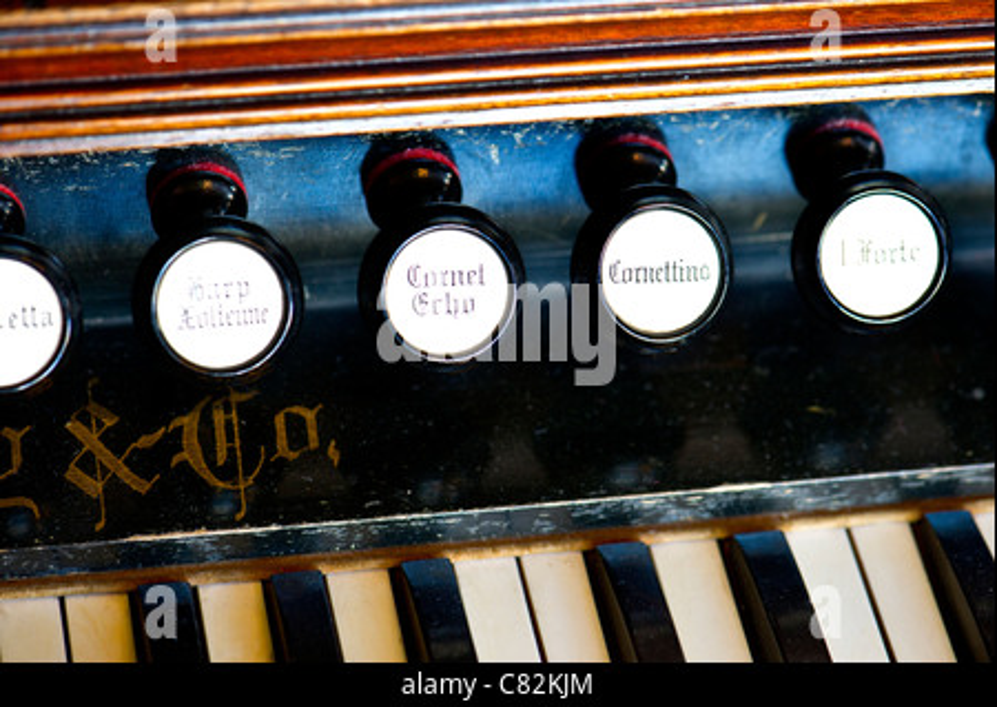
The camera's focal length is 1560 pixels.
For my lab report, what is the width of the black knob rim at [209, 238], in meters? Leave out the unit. 0.032
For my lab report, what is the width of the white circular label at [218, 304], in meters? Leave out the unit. 0.025
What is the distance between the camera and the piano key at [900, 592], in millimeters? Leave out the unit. 353
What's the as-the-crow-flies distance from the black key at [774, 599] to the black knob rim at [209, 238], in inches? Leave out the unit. 5.7
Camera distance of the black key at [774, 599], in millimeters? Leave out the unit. 342
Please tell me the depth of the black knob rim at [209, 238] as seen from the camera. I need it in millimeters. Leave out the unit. 299
